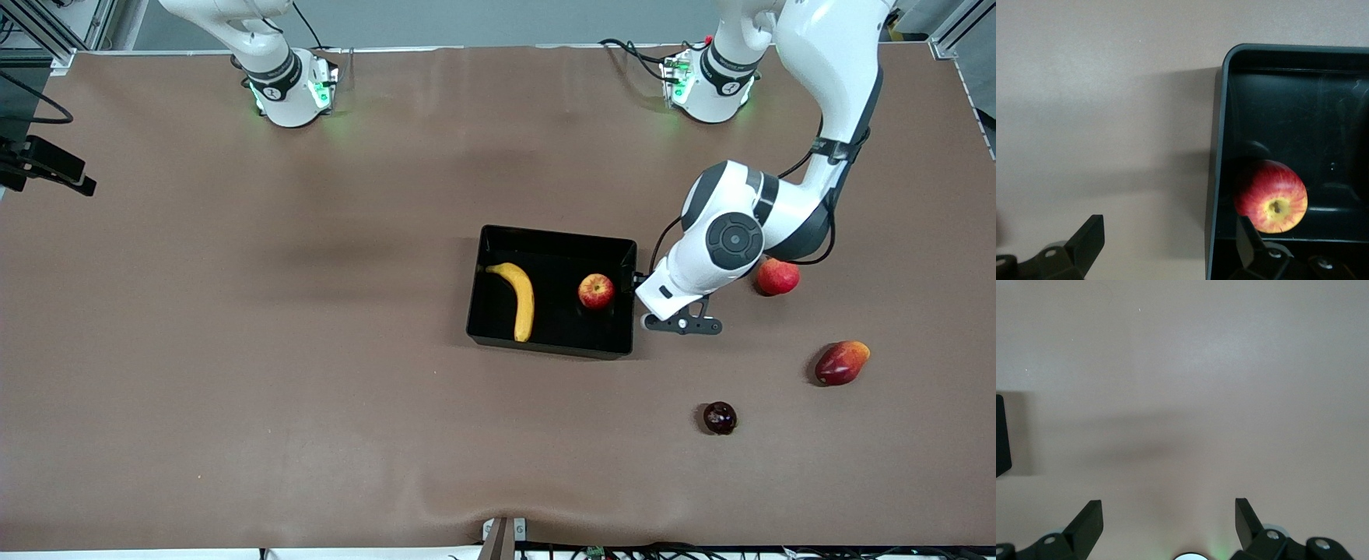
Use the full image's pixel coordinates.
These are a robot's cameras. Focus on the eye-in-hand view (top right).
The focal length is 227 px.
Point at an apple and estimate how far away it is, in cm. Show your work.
Pixel: (1271, 197)
Endpoints: (1241, 172), (1299, 221)
Size in the image = √((1299 - 1241)² + (221 - 172)²) = 76 px
True size ≈ 7.3 cm
Distance = focal length × true size / size in the image = 227 × 7.3 / 76 = 21.8 cm
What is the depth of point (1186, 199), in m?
0.292
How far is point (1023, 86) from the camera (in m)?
0.253
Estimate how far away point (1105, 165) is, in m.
0.279
